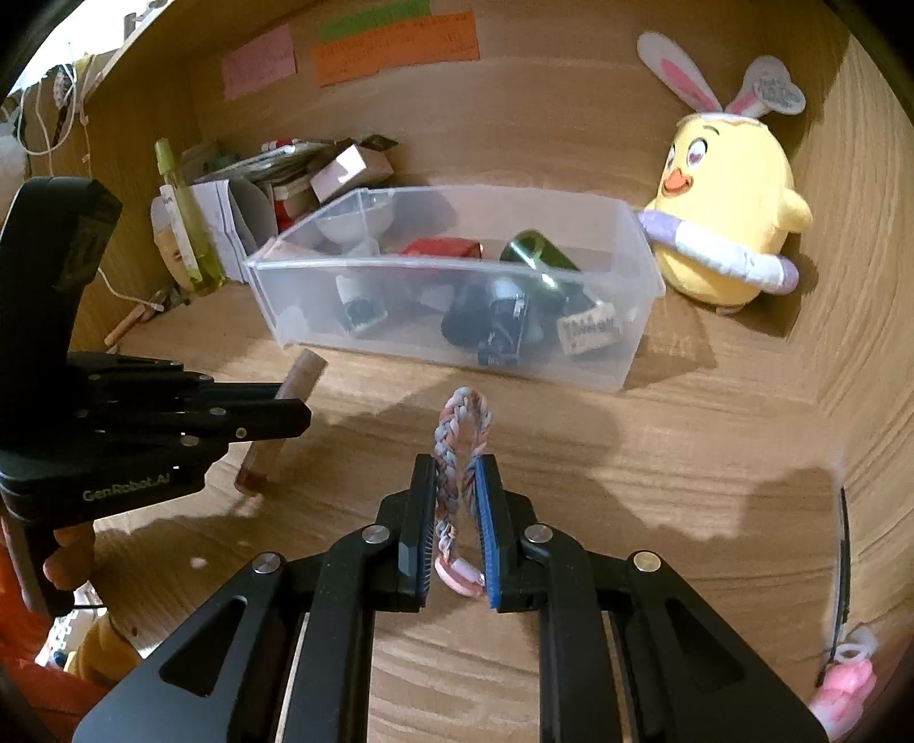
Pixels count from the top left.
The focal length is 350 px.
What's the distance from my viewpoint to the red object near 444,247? 278 millimeters
